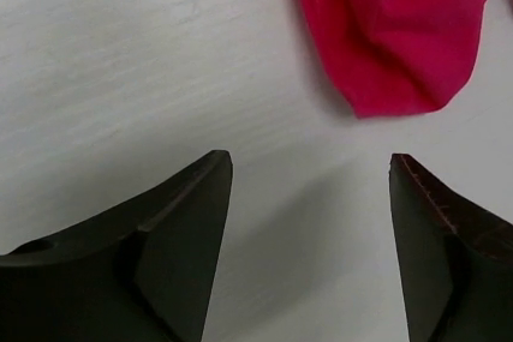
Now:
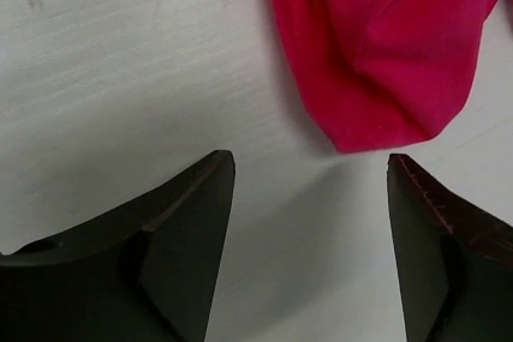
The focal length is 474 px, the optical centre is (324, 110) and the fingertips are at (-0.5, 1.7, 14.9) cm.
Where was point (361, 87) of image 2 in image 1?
[375, 58]
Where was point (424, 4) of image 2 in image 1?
out of view
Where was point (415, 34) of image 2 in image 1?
[423, 6]
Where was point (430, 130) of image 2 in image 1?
[439, 100]
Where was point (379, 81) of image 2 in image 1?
[392, 49]
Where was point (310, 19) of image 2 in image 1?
out of view
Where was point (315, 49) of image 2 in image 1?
[334, 23]
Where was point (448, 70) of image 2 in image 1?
[454, 42]
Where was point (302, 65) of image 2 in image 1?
[323, 37]
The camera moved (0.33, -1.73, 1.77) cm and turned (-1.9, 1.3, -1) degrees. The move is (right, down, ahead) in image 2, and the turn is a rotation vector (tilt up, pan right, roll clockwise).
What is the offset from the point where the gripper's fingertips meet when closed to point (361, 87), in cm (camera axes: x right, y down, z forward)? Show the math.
In image 1: (375, 58)
Lens distortion: small
With the camera's turn undone = (375, 58) rotated by (1.9, -1.3, 1) degrees = (365, 43)
Parallax in y = 43 - 87 = -44 px
Pixels from centre = 43 - 110 = -67 px
Depth = (focal length * move down - pixels from centre * move ahead) / parallax = (474 * (-1.73) - (-67) * 1.77) / (-44) = (-820.02 - (-118.59)) / (-44) = -701.43 / (-44) = 15.9 cm
Right of the camera = (x - centre x) * depth / focal length = (361 - 324) * 15.9 / 474 = 1.2 cm
Down from the camera = (y - centre y) * depth / focal length = (87 - 110) * 15.9 / 474 = -0.8 cm
Offset = (right, down, depth) - fingertips = (1.2, -0.8, 15.9) - (-0.5, 1.7, 14.9) = (1.7, -2.5, 1.0) cm
Between the fingers? no
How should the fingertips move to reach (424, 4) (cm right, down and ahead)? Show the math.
In image 1: out of view, so can't triangulate
Estimated depth ~ 14.3 cm
Right of the camera = (x - centre x) * depth / focal length = (424 - 324) * 14.3 / 474 = 3.0 cm
Down from the camera = (y - centre y) * depth / focal length = (4 - 110) * 14.3 / 474 = -3.2 cm
Offset = (right, down, depth) - fingertips = (3.0, -3.2, 14.3) - (-0.5, 1.7, 14.9) = (3.5, -4.9, -0.6) cm
Between the fingers? no
